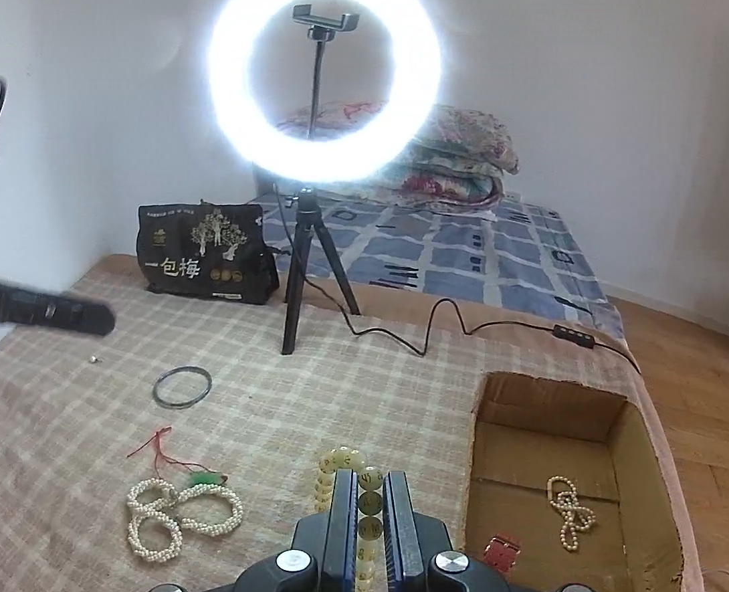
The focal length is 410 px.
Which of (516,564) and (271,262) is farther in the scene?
(271,262)

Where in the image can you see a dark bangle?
[182,386]

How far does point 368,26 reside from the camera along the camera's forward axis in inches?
55.76

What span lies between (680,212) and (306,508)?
180.6 centimetres

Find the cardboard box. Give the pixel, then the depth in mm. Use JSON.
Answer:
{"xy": [651, 463], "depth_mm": 275}

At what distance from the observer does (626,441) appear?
32.7 centimetres

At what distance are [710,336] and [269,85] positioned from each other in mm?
2055

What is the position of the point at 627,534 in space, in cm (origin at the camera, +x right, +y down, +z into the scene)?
(23.3, 19.5, 25.9)

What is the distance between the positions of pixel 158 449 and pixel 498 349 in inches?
16.86

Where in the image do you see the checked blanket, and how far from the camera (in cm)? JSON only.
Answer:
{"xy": [293, 403], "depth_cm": 41.4}

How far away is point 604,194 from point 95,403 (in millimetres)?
1735

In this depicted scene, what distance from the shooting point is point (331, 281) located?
675 mm

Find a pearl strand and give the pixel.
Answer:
[570,510]

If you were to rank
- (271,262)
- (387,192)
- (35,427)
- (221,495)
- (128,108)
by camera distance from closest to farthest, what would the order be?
(221,495), (35,427), (271,262), (128,108), (387,192)

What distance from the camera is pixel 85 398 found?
1.284 ft

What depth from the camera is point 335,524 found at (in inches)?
3.30

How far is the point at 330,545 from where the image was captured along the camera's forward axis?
7.6 centimetres

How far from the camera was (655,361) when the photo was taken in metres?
1.152

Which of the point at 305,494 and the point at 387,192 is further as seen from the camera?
the point at 387,192

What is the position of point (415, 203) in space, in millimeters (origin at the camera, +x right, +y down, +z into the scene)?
(150, -280, 1206)

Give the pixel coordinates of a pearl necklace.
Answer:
(182,514)

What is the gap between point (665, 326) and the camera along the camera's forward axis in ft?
4.577
